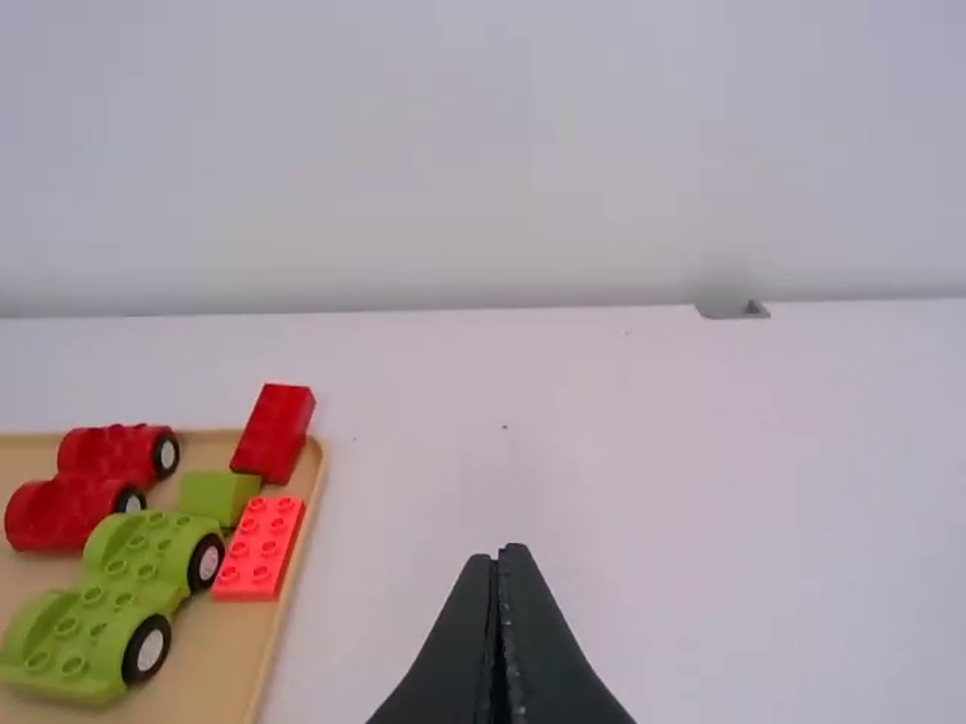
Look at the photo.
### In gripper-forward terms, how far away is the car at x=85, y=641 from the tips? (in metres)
around 0.10 metres

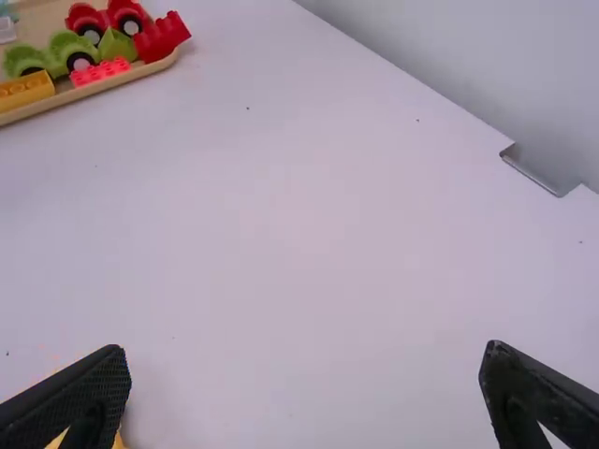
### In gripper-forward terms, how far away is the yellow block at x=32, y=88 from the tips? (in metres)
around 0.32 metres

